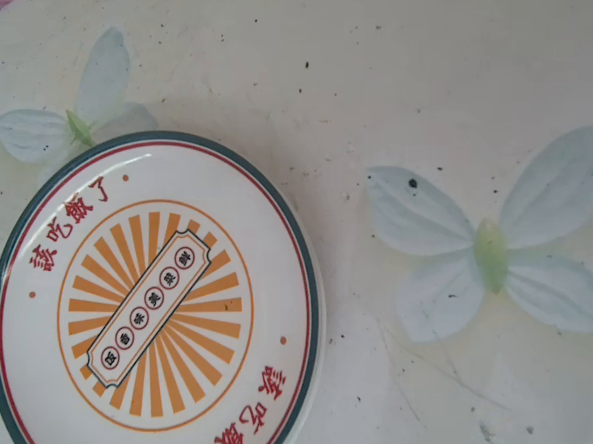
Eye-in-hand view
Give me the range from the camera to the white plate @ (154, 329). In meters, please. 0.224 meters.
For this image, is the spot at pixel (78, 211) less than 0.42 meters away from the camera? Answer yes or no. Yes.
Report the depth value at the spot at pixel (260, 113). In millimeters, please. 250 millimeters.
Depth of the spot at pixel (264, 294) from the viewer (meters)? 0.216 meters.
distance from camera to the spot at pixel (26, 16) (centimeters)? 29.3 centimeters.
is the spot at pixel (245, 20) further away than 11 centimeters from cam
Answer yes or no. Yes.
